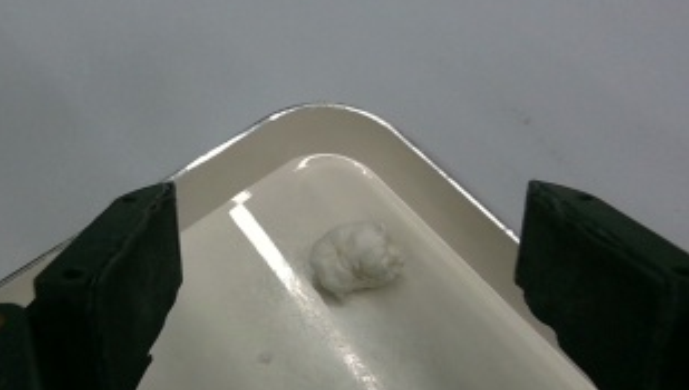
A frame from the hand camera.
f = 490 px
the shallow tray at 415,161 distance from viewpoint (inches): 5.7
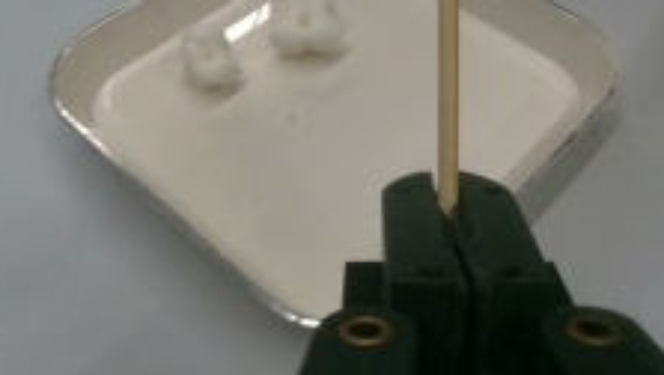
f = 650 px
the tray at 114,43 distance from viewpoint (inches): 9.2
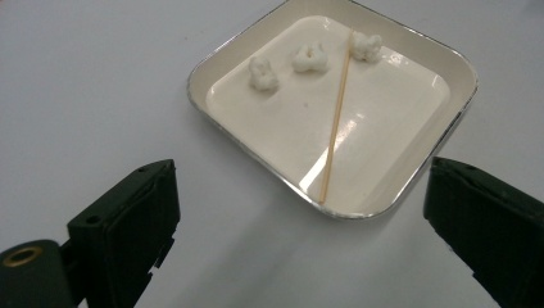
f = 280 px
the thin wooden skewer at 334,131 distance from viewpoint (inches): 7.1
